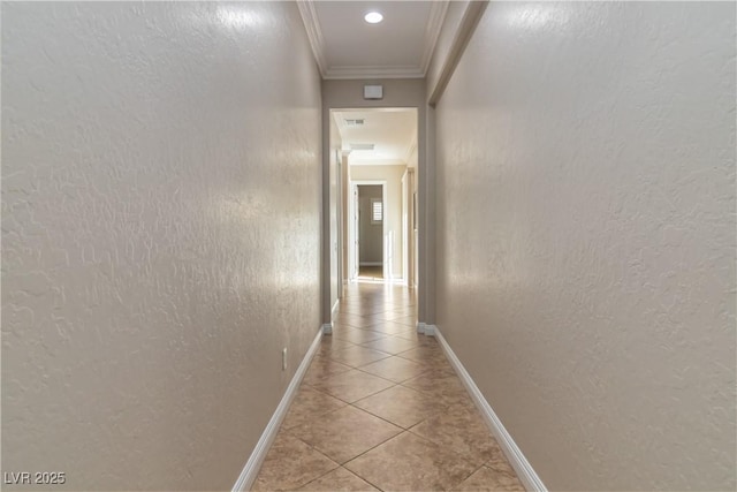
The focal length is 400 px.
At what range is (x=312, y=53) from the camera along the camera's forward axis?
3488 millimetres

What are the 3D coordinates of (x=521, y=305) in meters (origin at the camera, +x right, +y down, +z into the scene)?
(0.68, 0.27, 1.77)

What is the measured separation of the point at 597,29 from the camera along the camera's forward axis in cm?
114

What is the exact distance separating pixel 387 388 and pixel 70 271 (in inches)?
94.8

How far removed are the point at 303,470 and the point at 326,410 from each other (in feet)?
2.05

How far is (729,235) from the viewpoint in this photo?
0.74 metres

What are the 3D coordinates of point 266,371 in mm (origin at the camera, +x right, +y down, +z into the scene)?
(-497, 612, 1949)

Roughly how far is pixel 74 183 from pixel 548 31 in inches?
61.4

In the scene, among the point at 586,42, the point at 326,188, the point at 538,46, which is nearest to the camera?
the point at 586,42

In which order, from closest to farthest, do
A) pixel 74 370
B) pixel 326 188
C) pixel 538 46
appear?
pixel 74 370
pixel 538 46
pixel 326 188

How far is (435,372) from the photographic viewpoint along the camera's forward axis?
10.2 ft

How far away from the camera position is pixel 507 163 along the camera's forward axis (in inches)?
75.9

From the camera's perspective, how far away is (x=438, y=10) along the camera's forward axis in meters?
3.07

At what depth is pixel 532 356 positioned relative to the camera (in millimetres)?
1647

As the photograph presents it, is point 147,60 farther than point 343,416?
No

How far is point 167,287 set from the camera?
1.00 metres

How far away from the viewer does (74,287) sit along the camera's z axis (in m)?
0.69

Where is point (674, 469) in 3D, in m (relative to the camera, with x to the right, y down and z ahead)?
(0.67, 0.49, 0.88)

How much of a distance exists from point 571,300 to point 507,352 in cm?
72

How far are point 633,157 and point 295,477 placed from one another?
1765mm

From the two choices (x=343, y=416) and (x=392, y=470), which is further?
(x=343, y=416)

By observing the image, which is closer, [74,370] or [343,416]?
[74,370]

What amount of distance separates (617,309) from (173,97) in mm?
1292
